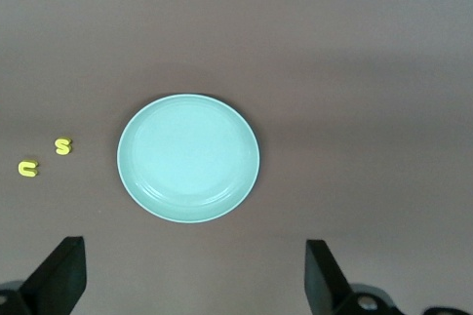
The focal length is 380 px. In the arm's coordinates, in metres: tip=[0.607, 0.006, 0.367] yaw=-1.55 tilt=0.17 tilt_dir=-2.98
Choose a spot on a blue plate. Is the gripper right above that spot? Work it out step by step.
Blue plate: pixel (187, 150)
Going straight down, the gripper lands at: (206, 78)
Offset right in the picture ~ -0.029 m
Offset up in the picture ~ -0.105 m
Picture right, in the arm's axes = (cos(yaw), sin(yaw)) = (cos(-1.55), sin(-1.55)) = (0.021, -1.000)
Picture up, in the arm's axes = (-sin(yaw), cos(yaw)) = (1.000, 0.021)
Move = offset right * picture right + offset up * picture up = -0.029 * (0.021, -1.000) + (-0.105) * (1.000, 0.021) = (-0.106, 0.027) m
Target = tip + move = (0.607, 0.006) + (-0.106, 0.027) = (0.501, 0.033) m
Length of the move = sqrt((-0.106)**2 + 0.027**2) = 0.109 m
Lined up (within 0.02 m)? 0.109 >= 0.02, so no
